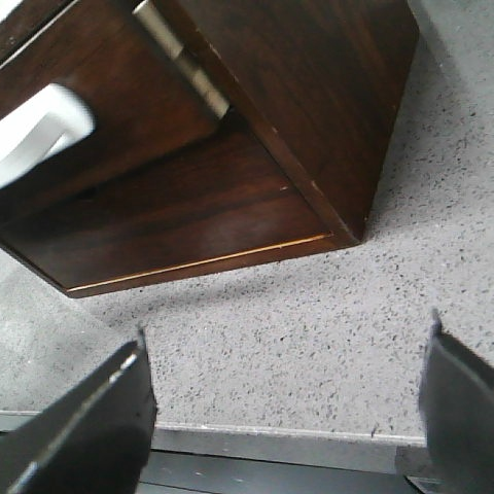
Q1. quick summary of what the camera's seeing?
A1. A dark brown wooden box-like piece with a white part on it sits on a speckled grey surface, with two black gripper fingers at the bottom of the view.

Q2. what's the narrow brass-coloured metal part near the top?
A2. a hinge

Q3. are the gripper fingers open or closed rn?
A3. open

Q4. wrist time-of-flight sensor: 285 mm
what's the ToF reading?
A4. 285 mm

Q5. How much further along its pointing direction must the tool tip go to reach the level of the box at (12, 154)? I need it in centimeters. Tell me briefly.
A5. Roughly 15.2 centimeters ahead of the tips.

